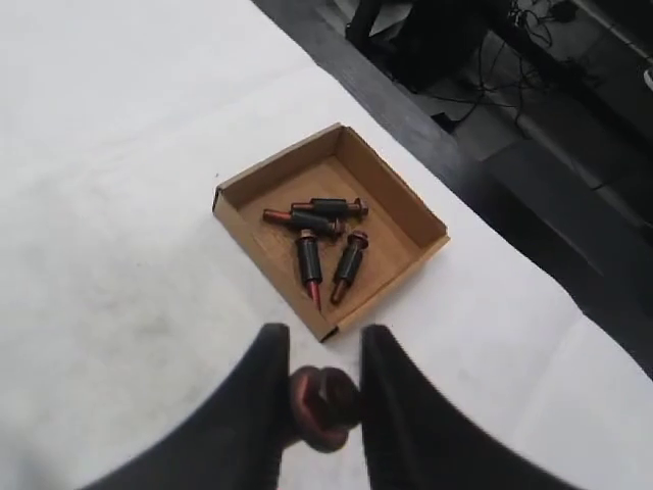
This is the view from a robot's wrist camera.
- How wide is the copper bolt where the fingers would close on it in mm? Digits only.
= 15
- From this vantage point, how far off is the copper bolt in mm? Digits only.
= 103
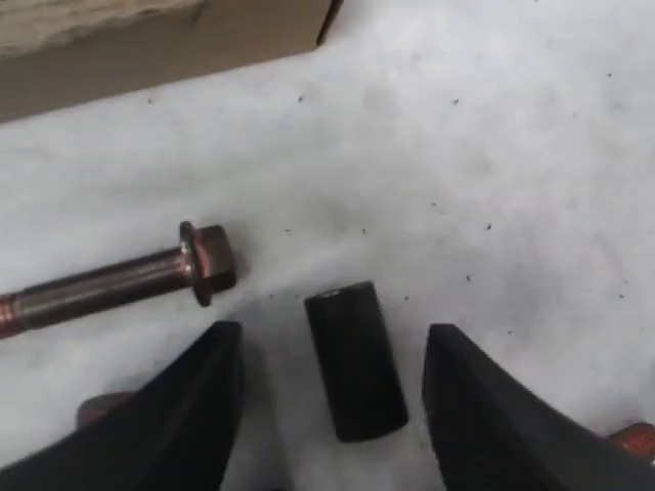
- How wide is the black sleeve where the fingers would close on it in mm? Digits only.
= 19
- From this vantage point, how far off is the black sleeve in mm? Digits only.
= 125
